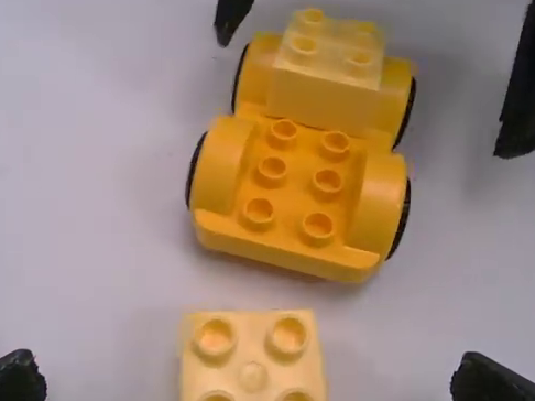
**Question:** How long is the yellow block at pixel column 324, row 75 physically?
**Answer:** 5.5 centimeters.

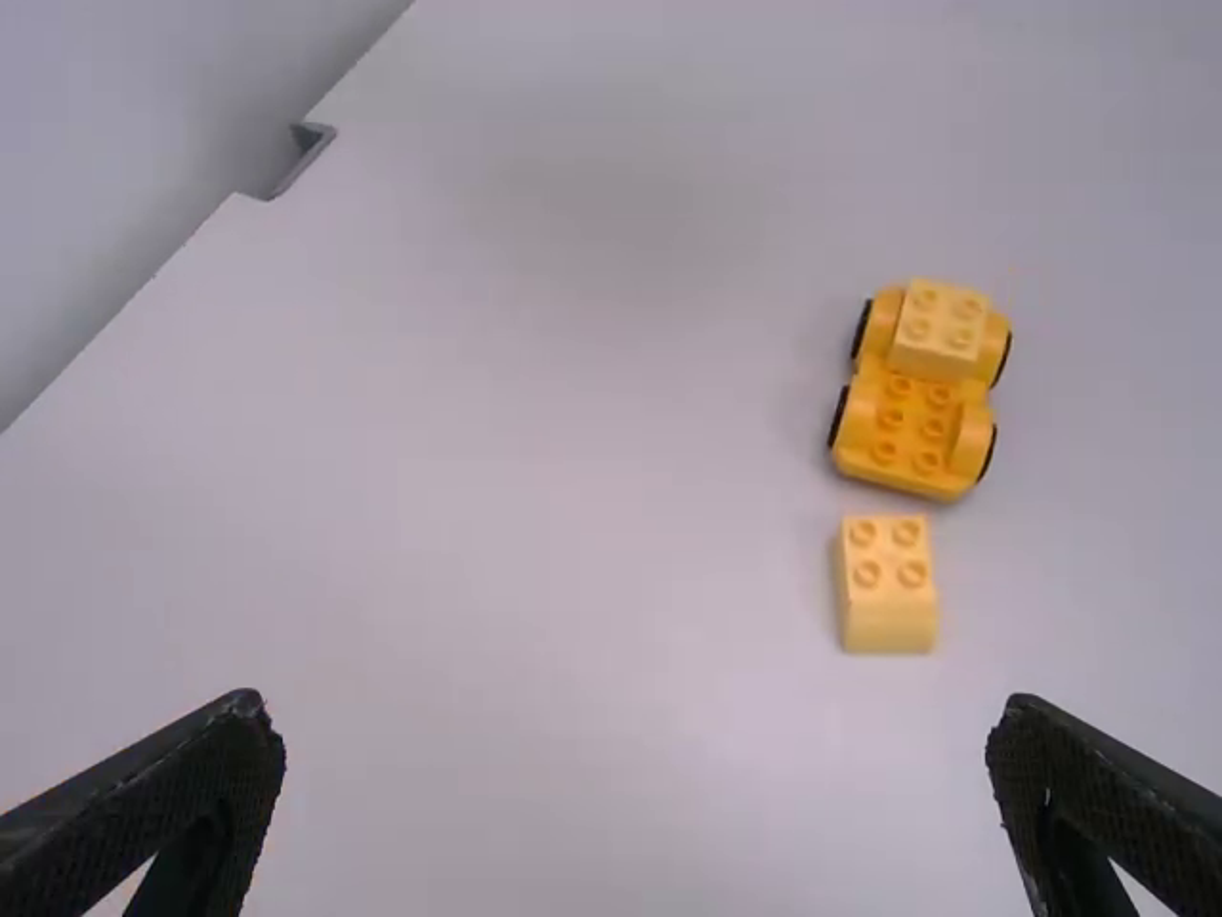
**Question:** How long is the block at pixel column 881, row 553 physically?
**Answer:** 5.0 centimeters.

